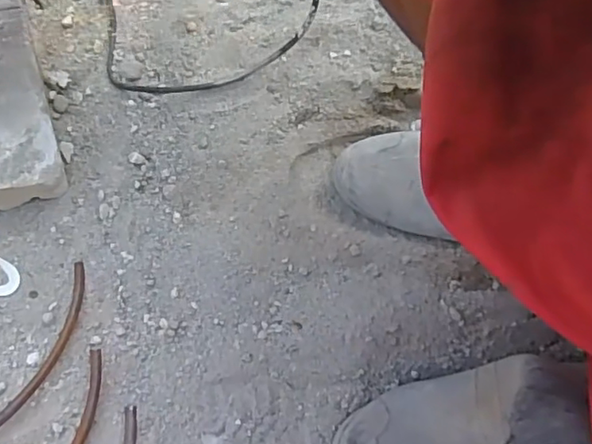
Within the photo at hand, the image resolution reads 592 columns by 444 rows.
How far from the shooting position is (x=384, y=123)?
59.5 cm

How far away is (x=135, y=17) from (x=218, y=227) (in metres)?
0.266

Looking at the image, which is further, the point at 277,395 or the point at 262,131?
the point at 262,131

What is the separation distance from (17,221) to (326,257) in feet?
1.012

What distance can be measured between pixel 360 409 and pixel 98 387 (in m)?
0.229

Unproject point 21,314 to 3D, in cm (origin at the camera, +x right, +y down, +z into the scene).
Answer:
(-26.3, 9.0, 51.8)

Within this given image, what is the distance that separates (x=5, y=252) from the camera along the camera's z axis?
1.741 ft

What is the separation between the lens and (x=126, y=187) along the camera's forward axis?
57.0 centimetres

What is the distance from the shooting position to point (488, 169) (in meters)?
0.335

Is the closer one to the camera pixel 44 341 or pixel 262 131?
pixel 44 341

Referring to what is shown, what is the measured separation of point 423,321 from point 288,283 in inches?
4.86

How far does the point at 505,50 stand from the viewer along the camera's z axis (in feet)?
0.940

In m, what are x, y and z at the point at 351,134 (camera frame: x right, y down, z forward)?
(0.054, -0.089, 0.595)

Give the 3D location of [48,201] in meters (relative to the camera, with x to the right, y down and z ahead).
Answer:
(-0.253, -0.021, 0.552)

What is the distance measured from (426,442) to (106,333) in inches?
11.38

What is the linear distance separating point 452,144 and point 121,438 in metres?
0.361

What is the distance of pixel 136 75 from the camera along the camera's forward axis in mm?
597

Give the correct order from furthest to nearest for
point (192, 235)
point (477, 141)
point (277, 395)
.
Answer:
point (192, 235)
point (277, 395)
point (477, 141)

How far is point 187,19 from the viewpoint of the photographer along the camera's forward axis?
2.055 ft

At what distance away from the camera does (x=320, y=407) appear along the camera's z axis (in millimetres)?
510

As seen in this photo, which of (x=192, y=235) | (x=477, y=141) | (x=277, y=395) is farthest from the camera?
(x=192, y=235)

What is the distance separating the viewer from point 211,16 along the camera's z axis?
2.060 ft

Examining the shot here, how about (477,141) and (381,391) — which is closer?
(477,141)
